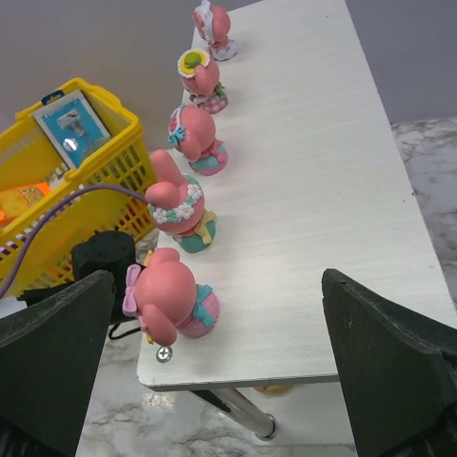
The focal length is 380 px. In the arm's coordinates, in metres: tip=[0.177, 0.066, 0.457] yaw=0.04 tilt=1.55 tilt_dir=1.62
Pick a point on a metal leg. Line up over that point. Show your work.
Metal leg: pixel (229, 402)
Where the gripper would land: (273, 362)
Gap right in the image ≈ -0.068 m
Gap up in the image ≈ 0.012 m, ignoring height (the point only appears below the landing spot because of the viewpoint)
Image right, in the arm's axes = (cos(yaw), sin(yaw)) = (cos(0.04), sin(0.04)) = (0.999, 0.040)
Image up, in the arm's axes = (-sin(yaw), cos(yaw)) = (-0.040, 0.999)
Move = gap right · image right + gap up · image up = -0.068 · (0.999, 0.040) + 0.012 · (-0.040, 0.999) = (-0.068, 0.009) m
New position = tip + move = (0.177, 0.066) + (-0.068, 0.009) = (0.109, 0.075) m
Distance to move = √((-0.068)² + 0.009²) = 0.069 m
Lined up before the move (within 0.02 m)? 0.069 ≥ 0.02, so no
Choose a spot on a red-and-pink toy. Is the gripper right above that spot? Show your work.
Red-and-pink toy: pixel (212, 21)
Where the gripper would land: (273, 362)
Gap right in the image ≈ -0.025 m
Gap up in the image ≈ 0.355 m
Image right, in the arm's axes = (cos(yaw), sin(yaw)) = (cos(0.04), sin(0.04)) = (0.999, 0.040)
Image up, in the arm's axes = (-sin(yaw), cos(yaw)) = (-0.040, 0.999)
Move = gap right · image right + gap up · image up = -0.025 · (0.999, 0.040) + 0.355 · (-0.040, 0.999) = (-0.039, 0.354) m
New position = tip + move = (0.177, 0.066) + (-0.039, 0.354) = (0.138, 0.420) m
Distance to move = √((-0.039)² + 0.354²) = 0.356 m
Lined up (within 0.02 m)? 0.356 ≥ 0.02, so no
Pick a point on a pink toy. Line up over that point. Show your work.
Pink toy: pixel (169, 305)
Where the gripper would land: (273, 362)
Gap right in the image ≈ -0.047 m
Gap up in the image ≈ 0.022 m
Image right, in the arm's axes = (cos(yaw), sin(yaw)) = (cos(0.04), sin(0.04)) = (0.999, 0.040)
Image up, in the arm's axes = (-sin(yaw), cos(yaw)) = (-0.040, 0.999)
Move = gap right · image right + gap up · image up = -0.047 · (0.999, 0.040) + 0.022 · (-0.040, 0.999) = (-0.048, 0.020) m
New position = tip + move = (0.177, 0.066) + (-0.048, 0.020) = (0.129, 0.086) m
Distance to move = √((-0.048)² + 0.020²) = 0.052 m
Lined up before the move (within 0.02 m)? 0.052 ≥ 0.02, so no
